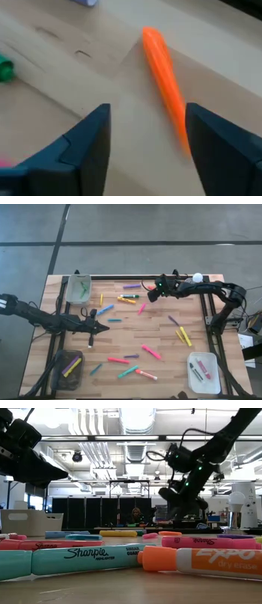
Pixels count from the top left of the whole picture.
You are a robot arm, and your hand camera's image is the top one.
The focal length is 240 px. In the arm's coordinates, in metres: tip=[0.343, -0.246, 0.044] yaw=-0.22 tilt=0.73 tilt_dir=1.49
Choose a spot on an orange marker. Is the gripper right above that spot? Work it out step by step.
Orange marker: pixel (163, 87)
Spot straight below the gripper: (155, 131)
Gap right in the picture ≈ 0.006 m
Gap up in the picture ≈ 0.028 m
Picture right, in the arm's axes = (cos(yaw), sin(yaw)) = (cos(-0.22), sin(-0.22)) = (0.976, -0.218)
Picture up, in the arm's axes = (-sin(yaw), cos(yaw)) = (0.218, 0.976)
Move = gap right × picture right + gap up × picture up = 0.006 × (0.976, -0.218) + 0.028 × (0.218, 0.976) = (0.012, 0.026) m
New position = tip + move = (0.343, -0.246) + (0.012, 0.026) = (0.355, -0.220) m
Distance to move = √(0.012² + 0.026²) = 0.029 m
Lined up (within 0.02 m)? 0.029 ≥ 0.02, so no
